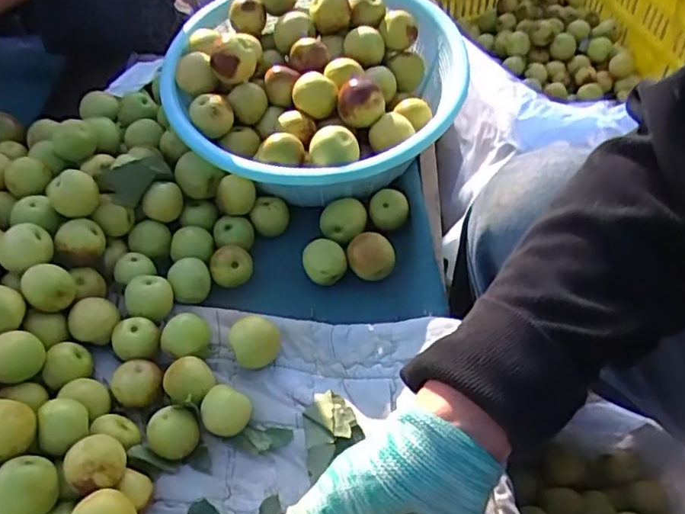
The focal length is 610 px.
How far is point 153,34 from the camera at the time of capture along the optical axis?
69.8 cm

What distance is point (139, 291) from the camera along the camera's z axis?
46.5cm

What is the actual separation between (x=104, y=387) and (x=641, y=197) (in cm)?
36.3

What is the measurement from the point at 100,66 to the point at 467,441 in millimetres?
610

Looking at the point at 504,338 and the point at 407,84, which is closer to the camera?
the point at 504,338

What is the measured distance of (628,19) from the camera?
1.03 metres

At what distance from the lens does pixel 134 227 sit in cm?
51.2

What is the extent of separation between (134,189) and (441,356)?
0.31 metres

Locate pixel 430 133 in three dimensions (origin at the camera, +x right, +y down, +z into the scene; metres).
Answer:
(0.071, -0.099, 0.499)

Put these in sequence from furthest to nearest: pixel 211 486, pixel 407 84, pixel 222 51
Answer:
pixel 407 84, pixel 222 51, pixel 211 486

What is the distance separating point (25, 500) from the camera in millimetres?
350

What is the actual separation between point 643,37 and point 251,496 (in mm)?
969

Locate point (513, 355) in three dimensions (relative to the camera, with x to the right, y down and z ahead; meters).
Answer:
(0.086, 0.050, 0.307)

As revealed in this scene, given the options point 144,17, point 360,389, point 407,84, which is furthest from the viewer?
point 144,17

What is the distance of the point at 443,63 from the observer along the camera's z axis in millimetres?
574

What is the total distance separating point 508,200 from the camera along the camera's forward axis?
0.41 meters

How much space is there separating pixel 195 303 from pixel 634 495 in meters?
0.46

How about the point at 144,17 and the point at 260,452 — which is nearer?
the point at 260,452

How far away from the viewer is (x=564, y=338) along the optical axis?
0.31 meters

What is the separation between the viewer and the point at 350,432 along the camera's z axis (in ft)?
1.35

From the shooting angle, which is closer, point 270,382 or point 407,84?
point 270,382

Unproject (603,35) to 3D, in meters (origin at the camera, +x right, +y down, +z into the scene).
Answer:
(0.436, -0.368, 1.047)

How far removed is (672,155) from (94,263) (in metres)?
0.41
